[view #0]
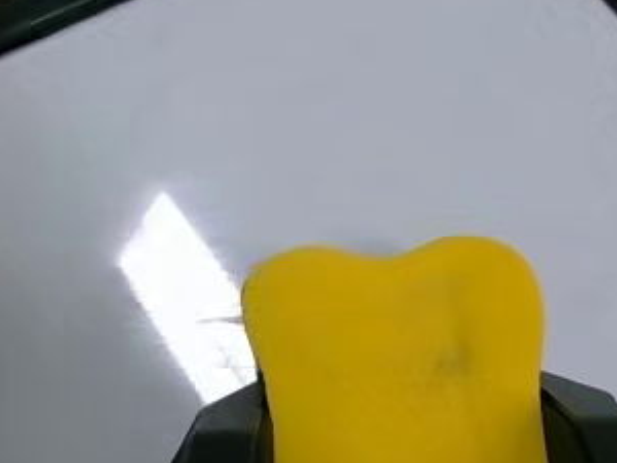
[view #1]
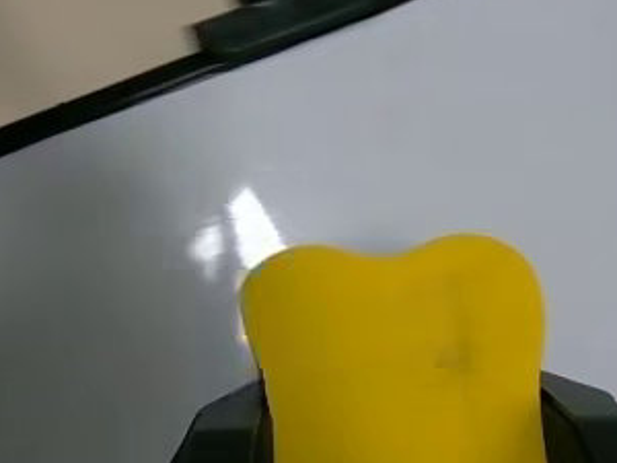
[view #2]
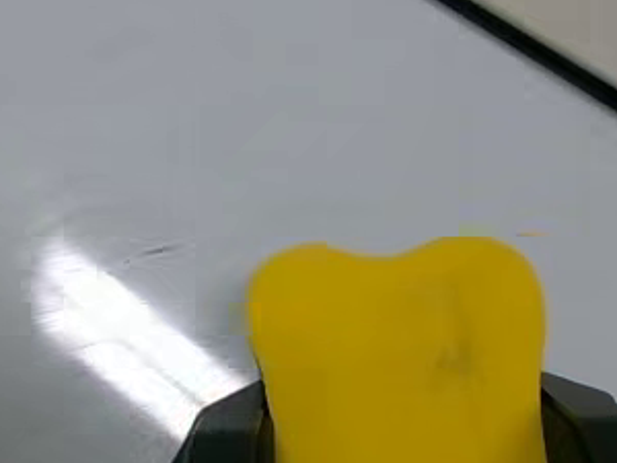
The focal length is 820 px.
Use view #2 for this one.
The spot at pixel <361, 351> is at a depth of 9.1 cm.
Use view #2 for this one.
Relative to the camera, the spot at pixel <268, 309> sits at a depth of 9.5 cm.
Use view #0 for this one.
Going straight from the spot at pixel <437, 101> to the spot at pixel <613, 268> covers 3.7 cm.
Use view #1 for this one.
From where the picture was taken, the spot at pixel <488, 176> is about 12.3 cm away.
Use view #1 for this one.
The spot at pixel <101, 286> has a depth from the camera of 11.4 cm.
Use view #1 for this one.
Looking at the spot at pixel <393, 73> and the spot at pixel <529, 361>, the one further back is the spot at pixel <393, 73>.
